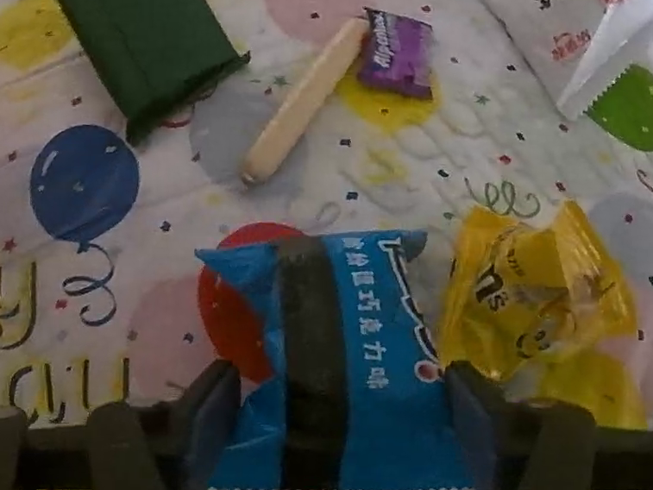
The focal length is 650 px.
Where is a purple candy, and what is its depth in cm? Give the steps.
Location: (394, 63)
Endpoints: (364, 48), (429, 58)
Size in pixels = sqrt((429 - 364)^2 + (58 - 48)^2) = 66 px
Real size: about 2.5 cm
Distance = focal length * real size / size in pixels = 650 * 2.5 / 66 = 24.6 cm
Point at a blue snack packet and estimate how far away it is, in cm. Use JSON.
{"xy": [351, 410], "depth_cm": 13.2}
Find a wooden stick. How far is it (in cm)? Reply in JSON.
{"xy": [304, 102], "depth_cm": 21.3}
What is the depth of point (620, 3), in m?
0.22
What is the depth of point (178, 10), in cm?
20.7
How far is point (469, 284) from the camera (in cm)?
18.3
